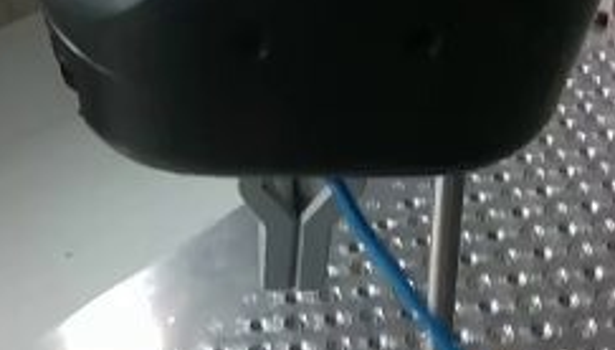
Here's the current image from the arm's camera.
Does pixel <36, 275> fall at a range of less than 60 centimetres from the camera? No.
Checking: how far is pixel <82, 265> from my camera right now? Answer in a sentence. It's roughly 141.2 centimetres from the lens.
Which is farther from the spot the photo was taken from, pixel <51, 166> or pixel <282, 298>? Answer in a sentence. That would be pixel <51, 166>.
depth of pixel <530, 221>
Tell me briefly. Approximately 32.5 centimetres.
Pixel <325, 348> closer than 63 centimetres to the lens? Yes.
depth of pixel <142, 280>
Tell me briefly. Roughly 31.1 centimetres from the viewpoint.
